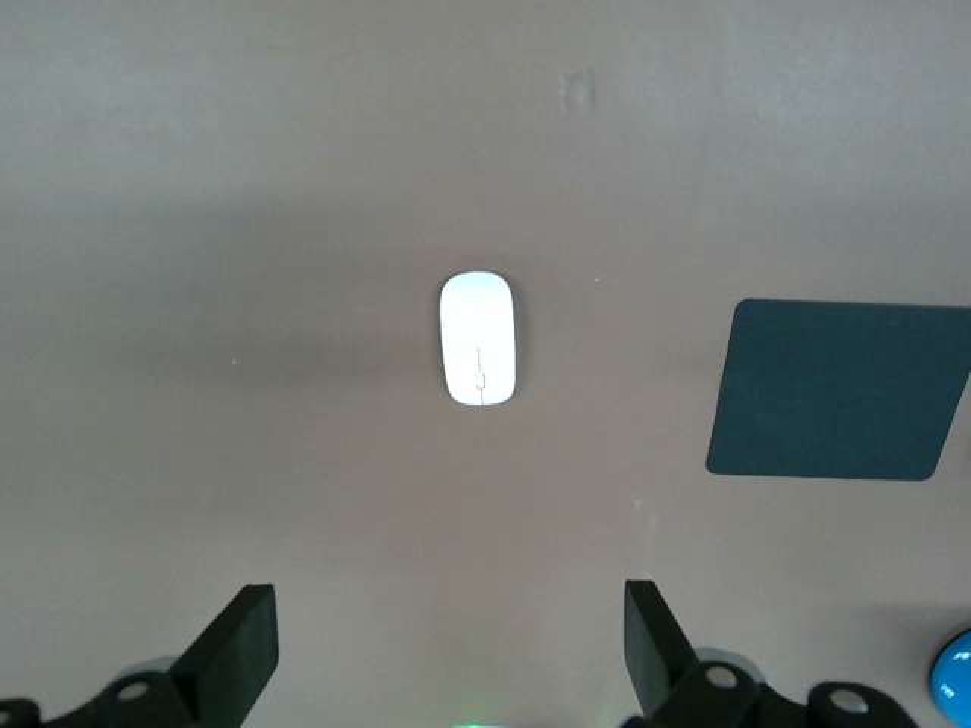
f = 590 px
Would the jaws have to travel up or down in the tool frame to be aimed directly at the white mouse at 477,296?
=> Up.
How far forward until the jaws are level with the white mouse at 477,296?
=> ~11.9 inches.
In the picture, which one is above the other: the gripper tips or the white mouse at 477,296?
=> The white mouse at 477,296.
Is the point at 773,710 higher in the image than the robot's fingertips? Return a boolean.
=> False.
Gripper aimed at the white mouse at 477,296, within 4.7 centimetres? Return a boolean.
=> False
